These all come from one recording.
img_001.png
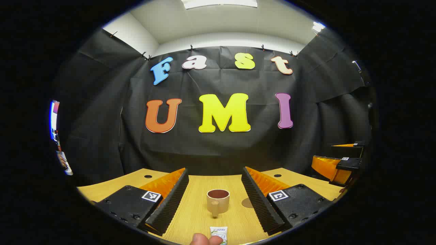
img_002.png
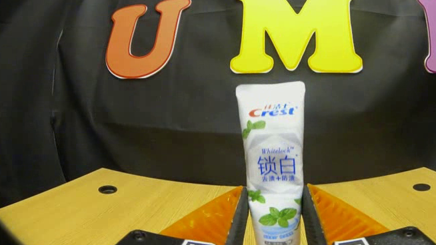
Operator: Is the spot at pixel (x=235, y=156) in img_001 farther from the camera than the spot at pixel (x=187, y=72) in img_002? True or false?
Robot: True.
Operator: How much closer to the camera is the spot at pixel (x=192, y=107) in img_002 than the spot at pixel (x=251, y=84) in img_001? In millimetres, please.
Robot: 179 mm.
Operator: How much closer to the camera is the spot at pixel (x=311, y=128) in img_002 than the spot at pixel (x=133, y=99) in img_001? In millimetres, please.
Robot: 194 mm.
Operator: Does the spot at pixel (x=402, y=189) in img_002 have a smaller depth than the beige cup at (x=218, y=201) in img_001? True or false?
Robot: False.
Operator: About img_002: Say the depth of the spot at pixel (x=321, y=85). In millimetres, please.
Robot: 499 mm.
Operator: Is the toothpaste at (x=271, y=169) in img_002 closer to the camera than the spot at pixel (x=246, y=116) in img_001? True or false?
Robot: True.
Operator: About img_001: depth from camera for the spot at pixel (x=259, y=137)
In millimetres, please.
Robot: 734 mm.
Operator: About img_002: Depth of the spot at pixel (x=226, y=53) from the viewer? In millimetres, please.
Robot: 545 mm.
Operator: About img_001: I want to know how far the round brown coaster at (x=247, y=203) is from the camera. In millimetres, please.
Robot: 306 mm.
